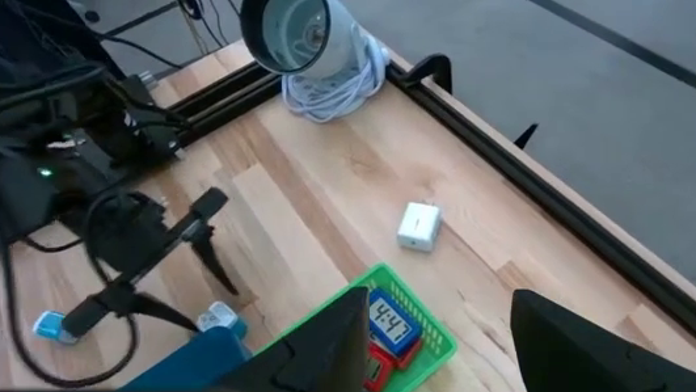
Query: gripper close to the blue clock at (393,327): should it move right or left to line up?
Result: left
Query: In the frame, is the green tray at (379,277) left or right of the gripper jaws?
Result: left
